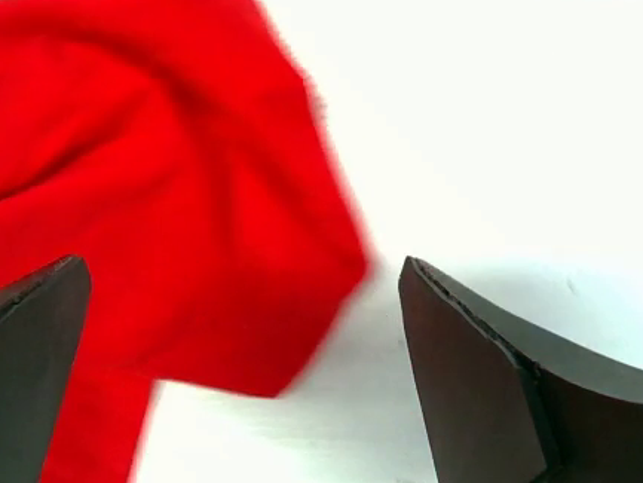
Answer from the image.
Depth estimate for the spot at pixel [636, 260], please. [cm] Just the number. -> 25.0
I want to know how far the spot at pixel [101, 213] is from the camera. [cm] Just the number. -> 26.4
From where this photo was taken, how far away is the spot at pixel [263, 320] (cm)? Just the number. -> 26.7
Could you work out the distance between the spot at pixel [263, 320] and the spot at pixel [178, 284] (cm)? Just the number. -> 4.2
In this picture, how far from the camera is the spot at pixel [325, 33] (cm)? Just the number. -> 25.3
